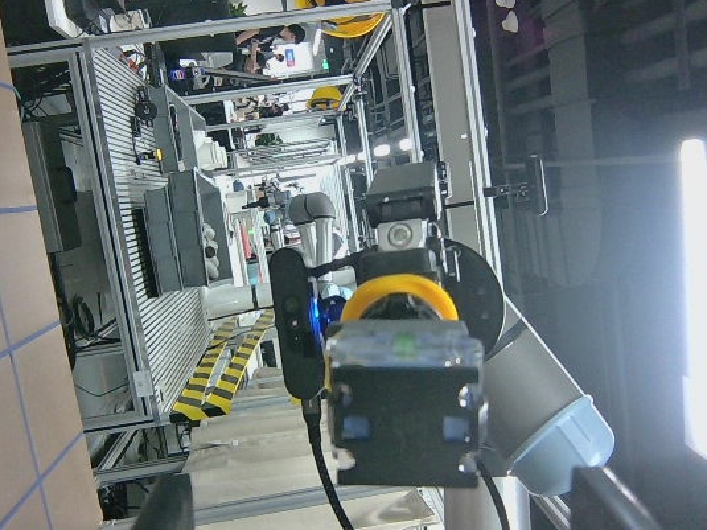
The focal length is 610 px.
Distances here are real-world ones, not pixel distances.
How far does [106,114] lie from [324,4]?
0.746 metres

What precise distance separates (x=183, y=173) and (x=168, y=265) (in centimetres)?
32.2

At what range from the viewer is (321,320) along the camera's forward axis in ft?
1.138

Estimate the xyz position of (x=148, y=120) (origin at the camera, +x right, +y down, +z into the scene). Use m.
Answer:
(-0.781, -0.550, 2.309)

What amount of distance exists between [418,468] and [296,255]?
162 millimetres

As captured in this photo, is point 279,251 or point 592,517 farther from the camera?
point 279,251

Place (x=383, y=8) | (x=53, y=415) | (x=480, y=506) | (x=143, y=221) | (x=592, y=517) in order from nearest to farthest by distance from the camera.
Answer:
1. (x=592, y=517)
2. (x=480, y=506)
3. (x=53, y=415)
4. (x=383, y=8)
5. (x=143, y=221)

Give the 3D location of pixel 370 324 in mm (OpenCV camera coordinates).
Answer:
(6, 22, 226)

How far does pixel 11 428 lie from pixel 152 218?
114.7 cm

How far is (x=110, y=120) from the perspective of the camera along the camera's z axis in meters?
1.882

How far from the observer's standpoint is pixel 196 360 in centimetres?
272.7

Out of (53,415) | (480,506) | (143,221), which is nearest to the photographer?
(480,506)

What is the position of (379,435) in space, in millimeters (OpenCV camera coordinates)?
(9, 58, 210)

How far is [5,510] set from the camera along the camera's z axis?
3.079ft

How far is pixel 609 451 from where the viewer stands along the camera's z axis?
1.432 feet

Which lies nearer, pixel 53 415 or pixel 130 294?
pixel 53 415

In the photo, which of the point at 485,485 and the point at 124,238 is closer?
the point at 485,485

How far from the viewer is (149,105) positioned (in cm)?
231.4

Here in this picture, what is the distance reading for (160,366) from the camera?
204.7 cm

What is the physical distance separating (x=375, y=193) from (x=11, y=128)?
116.2 cm

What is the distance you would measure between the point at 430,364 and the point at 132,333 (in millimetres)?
1836

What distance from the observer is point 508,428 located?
42.5cm

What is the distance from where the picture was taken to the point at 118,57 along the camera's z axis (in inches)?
82.31
